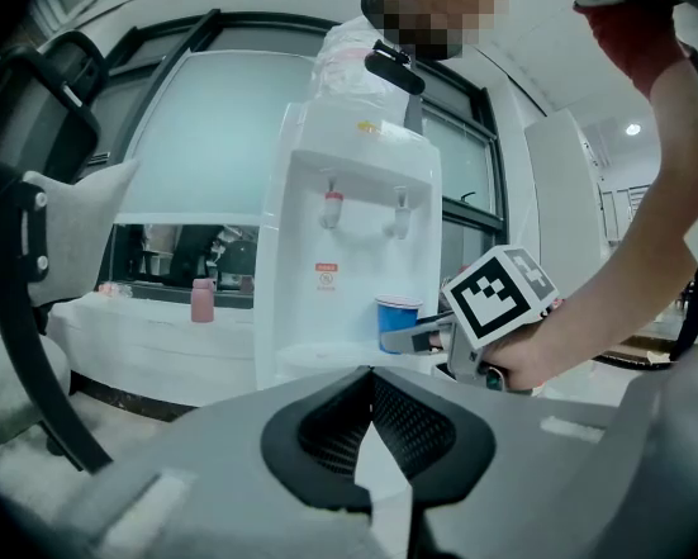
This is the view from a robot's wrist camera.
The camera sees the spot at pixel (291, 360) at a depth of 251 mm.
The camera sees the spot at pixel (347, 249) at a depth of 300 mm.
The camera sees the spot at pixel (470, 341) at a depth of 137 mm.
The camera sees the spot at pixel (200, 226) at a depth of 812 mm.
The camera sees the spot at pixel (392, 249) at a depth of 320 mm.
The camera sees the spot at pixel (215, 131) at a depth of 743 mm.
